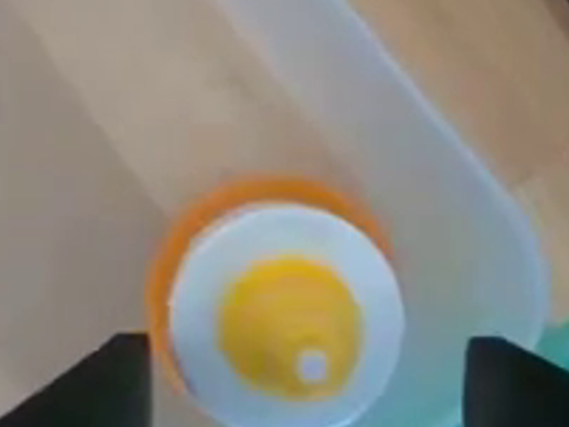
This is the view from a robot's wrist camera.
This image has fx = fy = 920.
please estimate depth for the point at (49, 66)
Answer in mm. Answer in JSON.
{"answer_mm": 196}
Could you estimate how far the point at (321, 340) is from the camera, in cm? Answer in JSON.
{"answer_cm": 12.4}
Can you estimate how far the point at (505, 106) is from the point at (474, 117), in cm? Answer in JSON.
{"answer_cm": 0.7}
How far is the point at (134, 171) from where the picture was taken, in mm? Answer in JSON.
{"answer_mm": 198}
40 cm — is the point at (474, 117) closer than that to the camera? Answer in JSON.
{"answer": true}
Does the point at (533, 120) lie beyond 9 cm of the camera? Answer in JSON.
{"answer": true}
